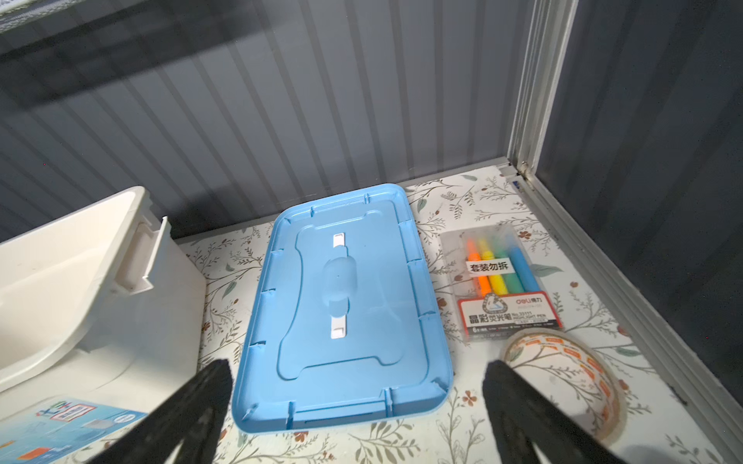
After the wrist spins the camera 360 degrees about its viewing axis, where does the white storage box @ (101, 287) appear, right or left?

left

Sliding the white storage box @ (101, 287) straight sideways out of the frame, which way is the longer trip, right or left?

right

